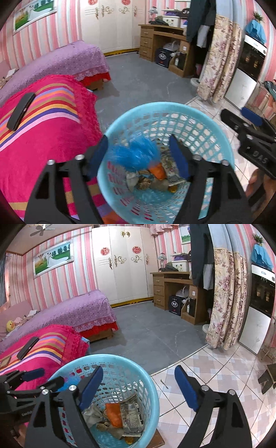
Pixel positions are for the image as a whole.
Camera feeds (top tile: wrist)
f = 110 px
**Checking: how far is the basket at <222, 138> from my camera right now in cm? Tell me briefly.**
I'd say 16.6 cm.

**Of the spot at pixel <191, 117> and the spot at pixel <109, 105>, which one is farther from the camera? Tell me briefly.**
The spot at pixel <109, 105> is the farther one.

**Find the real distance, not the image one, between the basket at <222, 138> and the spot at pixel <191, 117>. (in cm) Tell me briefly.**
I'd say 9.2 cm.

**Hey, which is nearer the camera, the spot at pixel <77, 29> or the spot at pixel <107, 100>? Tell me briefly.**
The spot at pixel <107, 100>, by the look of it.

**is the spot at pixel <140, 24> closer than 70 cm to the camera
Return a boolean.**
false

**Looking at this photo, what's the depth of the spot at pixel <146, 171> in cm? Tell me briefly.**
About 30.4 cm.

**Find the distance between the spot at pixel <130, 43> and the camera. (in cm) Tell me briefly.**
It's roughly 227.0 cm from the lens.

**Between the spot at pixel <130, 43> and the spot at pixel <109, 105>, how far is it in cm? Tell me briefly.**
It comes to 204.5 cm.

